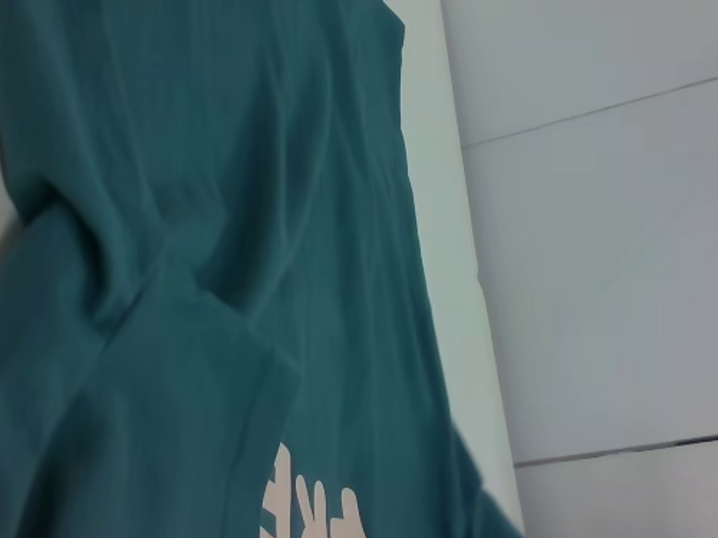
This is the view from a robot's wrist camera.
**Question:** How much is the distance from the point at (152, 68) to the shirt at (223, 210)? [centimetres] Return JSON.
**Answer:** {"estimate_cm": 6.3}

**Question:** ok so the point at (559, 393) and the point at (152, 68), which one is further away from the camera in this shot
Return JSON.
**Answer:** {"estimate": "point at (559, 393)"}

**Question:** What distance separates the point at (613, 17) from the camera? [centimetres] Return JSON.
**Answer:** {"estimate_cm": 106.2}

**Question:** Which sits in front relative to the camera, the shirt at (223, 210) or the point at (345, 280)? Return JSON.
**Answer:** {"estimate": "shirt at (223, 210)"}

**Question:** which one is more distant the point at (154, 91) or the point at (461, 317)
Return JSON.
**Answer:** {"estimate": "point at (461, 317)"}

